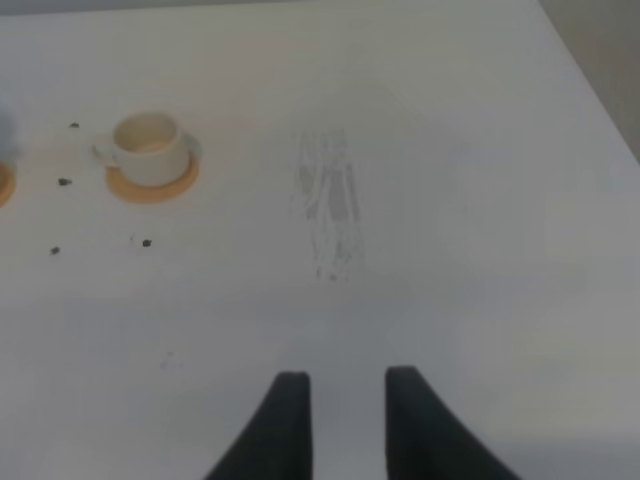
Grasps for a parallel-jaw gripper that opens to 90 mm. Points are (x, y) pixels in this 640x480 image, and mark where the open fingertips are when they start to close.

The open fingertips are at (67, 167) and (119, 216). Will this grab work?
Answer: No

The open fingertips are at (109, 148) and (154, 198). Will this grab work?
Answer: Yes

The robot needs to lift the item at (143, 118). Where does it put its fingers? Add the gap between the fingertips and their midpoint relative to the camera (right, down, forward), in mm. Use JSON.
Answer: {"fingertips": [[108, 183], [195, 139]], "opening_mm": 79, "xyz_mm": [-131, -66, 481]}

